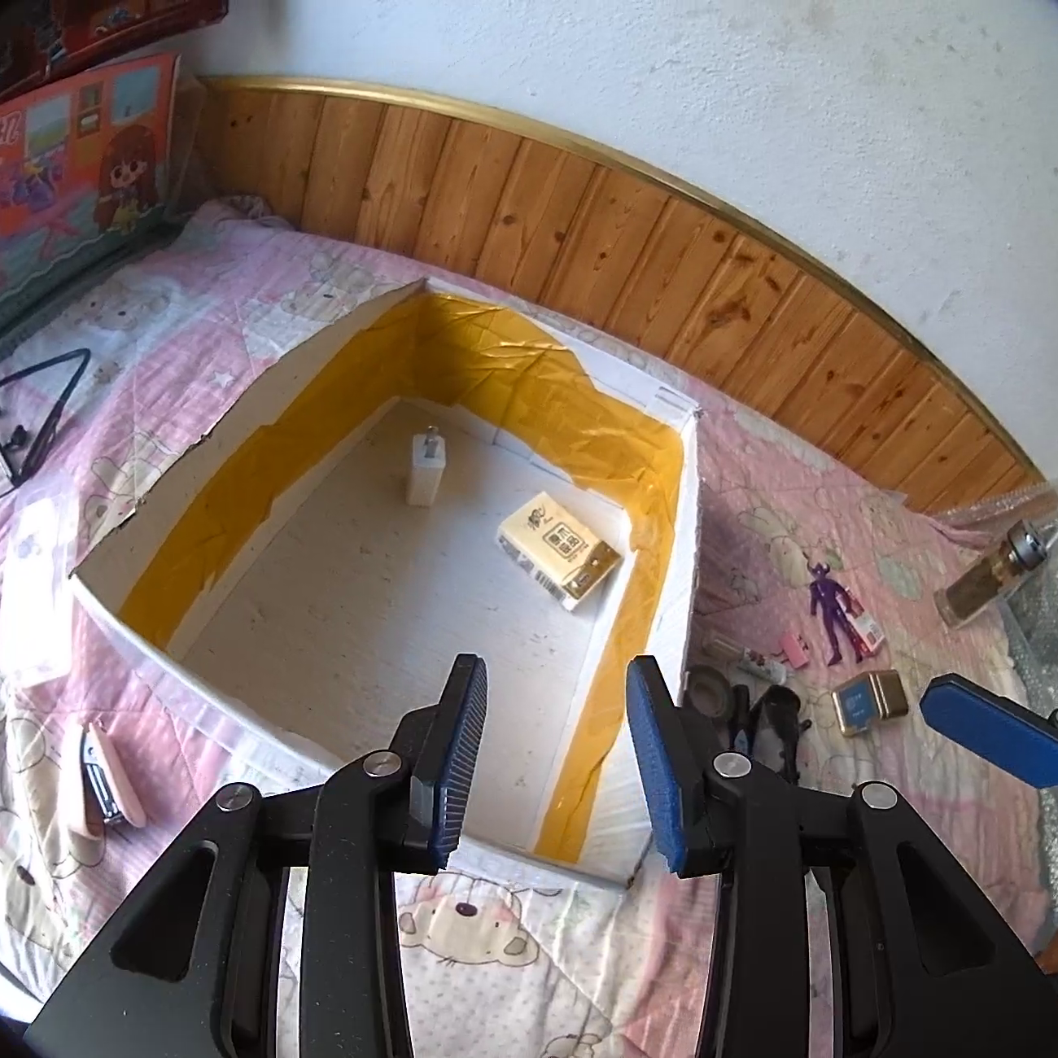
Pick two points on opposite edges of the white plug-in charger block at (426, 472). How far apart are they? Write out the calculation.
Physical size ≈ 5.4 cm
Edge pixels: (423, 507), (431, 426)
Apparent size = √((431 - 423)² + (507 - 426)²) = 81 px
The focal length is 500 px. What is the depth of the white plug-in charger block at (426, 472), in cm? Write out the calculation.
Distance from the camera = focal length × physical size / apparent size = 500 × 5.4 / 81 = 33.3 cm
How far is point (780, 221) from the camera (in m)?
0.444
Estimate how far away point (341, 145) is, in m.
0.429
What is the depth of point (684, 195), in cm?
44.2
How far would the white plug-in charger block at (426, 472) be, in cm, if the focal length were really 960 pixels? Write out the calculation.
Distance from the camera = focal length × physical size / apparent size = 960 × 5.4 / 81 = 64.0 cm
